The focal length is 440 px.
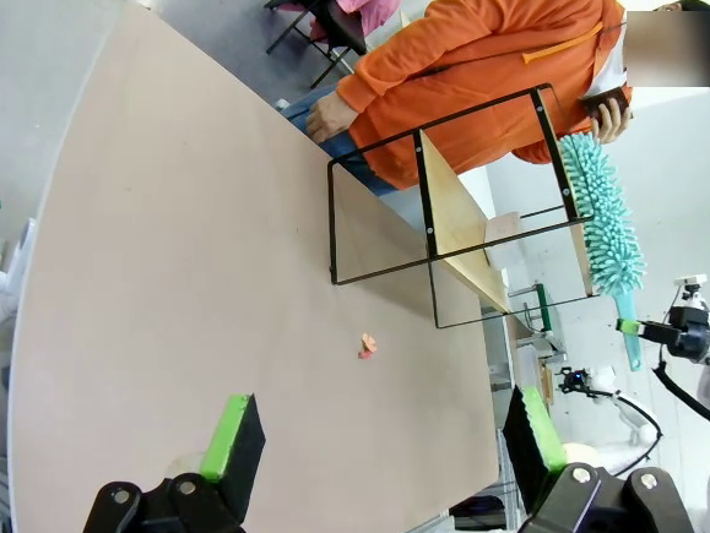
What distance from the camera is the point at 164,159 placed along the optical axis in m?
0.404

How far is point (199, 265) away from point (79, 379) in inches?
6.66

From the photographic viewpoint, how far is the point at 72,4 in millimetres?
1143

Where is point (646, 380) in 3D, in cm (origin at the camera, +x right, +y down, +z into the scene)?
(230.3, 87.6, 288.1)

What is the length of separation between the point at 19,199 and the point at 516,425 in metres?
1.264

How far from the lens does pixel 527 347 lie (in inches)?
96.58

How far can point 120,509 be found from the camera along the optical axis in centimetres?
8.1

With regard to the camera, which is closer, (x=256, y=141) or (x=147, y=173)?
(x=147, y=173)

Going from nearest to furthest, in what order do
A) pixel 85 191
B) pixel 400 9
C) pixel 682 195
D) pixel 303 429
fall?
1. pixel 85 191
2. pixel 303 429
3. pixel 400 9
4. pixel 682 195

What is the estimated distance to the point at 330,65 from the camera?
8.590 ft

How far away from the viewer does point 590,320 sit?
3347 millimetres

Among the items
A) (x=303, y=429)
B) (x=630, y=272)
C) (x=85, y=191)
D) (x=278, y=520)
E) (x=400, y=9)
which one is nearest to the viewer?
(x=85, y=191)

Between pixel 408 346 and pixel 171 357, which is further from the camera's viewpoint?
pixel 408 346

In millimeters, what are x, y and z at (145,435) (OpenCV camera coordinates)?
(-169, 132, 309)

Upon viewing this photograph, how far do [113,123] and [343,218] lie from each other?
40.1 cm

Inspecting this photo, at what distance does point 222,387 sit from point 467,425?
2.443 ft

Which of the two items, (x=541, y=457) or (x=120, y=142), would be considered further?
(x=120, y=142)

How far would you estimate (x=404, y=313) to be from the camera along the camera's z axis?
31.65 inches

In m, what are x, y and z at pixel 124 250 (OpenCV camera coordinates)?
(-0.196, -0.016, 0.341)

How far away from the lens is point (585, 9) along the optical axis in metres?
0.588

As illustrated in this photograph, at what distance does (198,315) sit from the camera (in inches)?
15.56

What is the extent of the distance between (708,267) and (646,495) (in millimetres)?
3972

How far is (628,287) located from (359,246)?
442 millimetres
